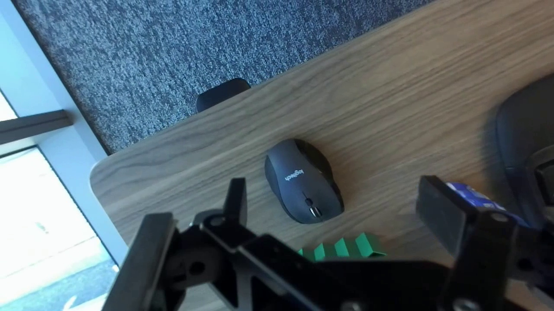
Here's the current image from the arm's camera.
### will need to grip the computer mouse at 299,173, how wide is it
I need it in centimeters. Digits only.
6.7

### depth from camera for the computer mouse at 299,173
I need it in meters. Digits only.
0.326

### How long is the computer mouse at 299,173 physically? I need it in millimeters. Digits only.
98

